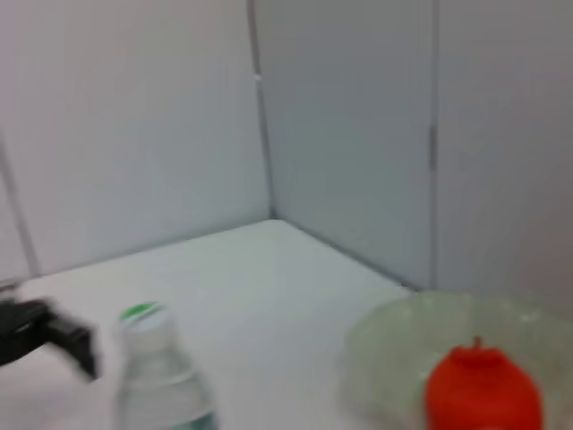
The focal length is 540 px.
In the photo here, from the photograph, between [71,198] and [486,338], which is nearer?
[486,338]

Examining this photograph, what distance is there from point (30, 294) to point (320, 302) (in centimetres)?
40.1

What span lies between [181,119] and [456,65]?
1.529 ft

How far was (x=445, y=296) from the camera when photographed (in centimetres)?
56.4

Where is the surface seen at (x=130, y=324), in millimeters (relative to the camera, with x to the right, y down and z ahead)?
(-90, 60, 303)

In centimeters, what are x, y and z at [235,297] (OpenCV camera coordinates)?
(-7.5, 10.7, 70.7)

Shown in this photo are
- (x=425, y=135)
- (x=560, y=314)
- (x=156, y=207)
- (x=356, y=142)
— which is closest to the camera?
(x=560, y=314)

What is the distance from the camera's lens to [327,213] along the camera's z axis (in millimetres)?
840

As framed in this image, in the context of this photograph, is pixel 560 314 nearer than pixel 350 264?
Yes

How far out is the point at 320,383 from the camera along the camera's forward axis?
53.0 centimetres

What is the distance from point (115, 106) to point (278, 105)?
0.250m

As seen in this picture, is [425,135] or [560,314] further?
[425,135]

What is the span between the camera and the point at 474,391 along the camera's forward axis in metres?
0.418

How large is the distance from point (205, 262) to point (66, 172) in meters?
0.240

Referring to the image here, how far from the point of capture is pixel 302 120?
83.0cm

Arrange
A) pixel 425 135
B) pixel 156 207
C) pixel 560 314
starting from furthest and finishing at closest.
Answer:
pixel 156 207, pixel 425 135, pixel 560 314

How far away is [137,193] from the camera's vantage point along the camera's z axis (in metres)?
0.858

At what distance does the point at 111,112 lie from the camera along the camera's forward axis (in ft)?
2.640

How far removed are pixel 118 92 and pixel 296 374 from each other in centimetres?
50.0

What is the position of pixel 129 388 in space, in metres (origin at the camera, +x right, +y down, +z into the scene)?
(-0.095, 0.101, 0.319)

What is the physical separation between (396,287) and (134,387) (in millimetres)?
453

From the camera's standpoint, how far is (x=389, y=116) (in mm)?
654

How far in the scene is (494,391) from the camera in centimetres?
41.3
